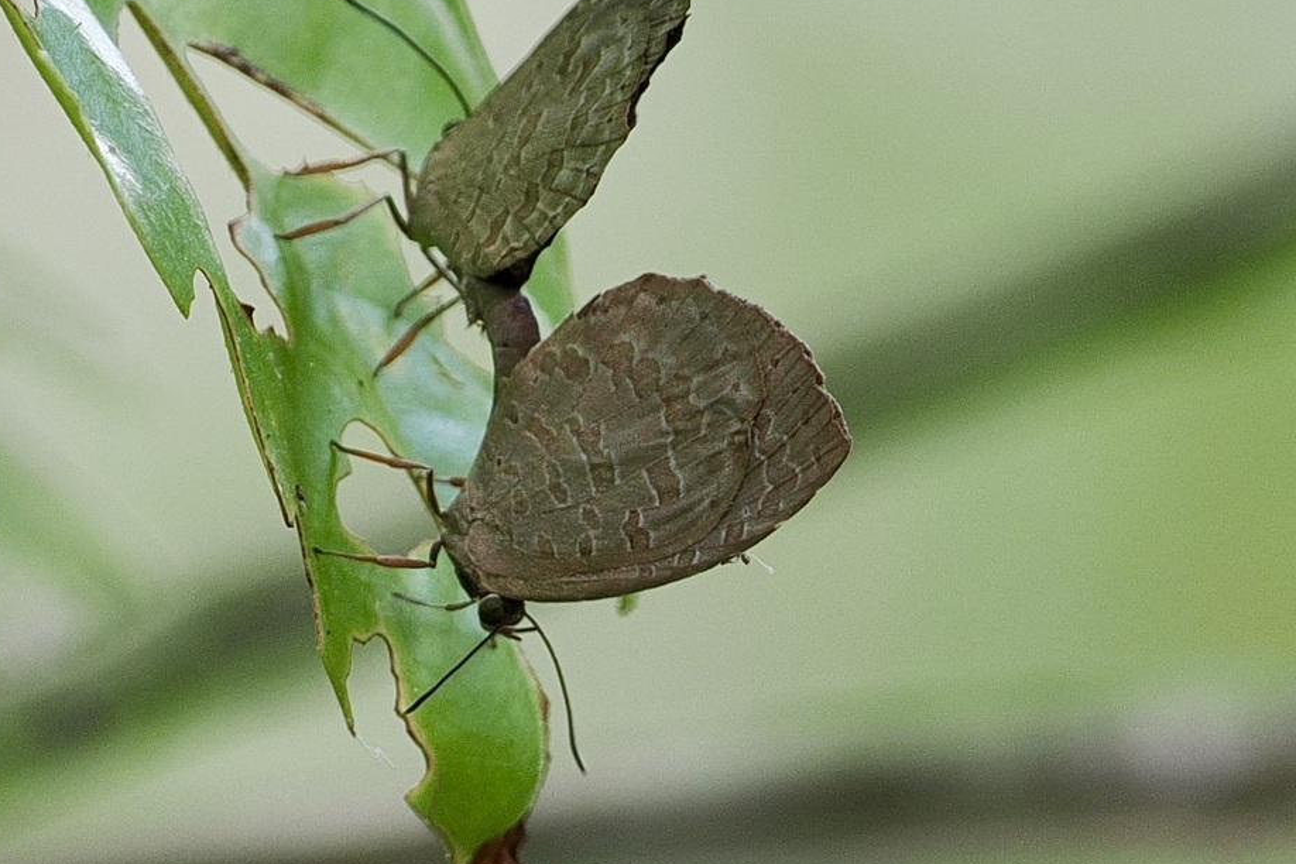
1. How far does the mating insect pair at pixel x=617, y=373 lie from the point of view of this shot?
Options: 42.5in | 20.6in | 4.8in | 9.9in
4.8in
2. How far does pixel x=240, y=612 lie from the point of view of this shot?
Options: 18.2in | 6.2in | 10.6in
6.2in
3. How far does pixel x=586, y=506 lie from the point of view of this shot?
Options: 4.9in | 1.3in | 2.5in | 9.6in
4.9in
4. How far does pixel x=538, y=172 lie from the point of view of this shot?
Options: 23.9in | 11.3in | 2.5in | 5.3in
5.3in
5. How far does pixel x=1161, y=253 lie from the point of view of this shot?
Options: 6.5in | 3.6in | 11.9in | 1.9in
6.5in
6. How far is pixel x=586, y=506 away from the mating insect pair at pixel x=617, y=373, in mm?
8mm
